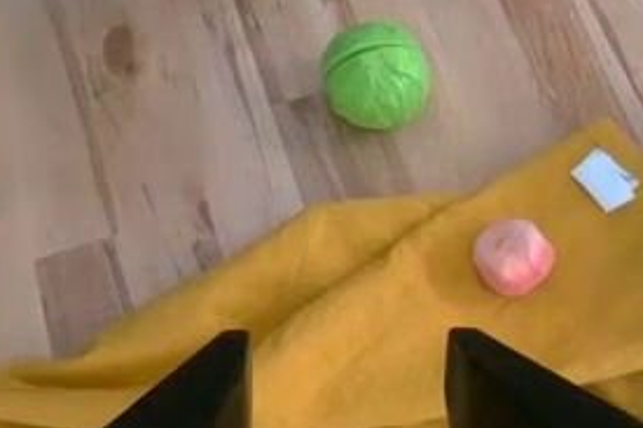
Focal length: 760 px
Check whether the green round vegetable at pixel (377, 80) measures more than 20 millimetres from side to side. Return a boolean.
true
Give your best guess for how wide the pink toy at pixel (513, 249) is.
Somewhere near 31 millimetres.
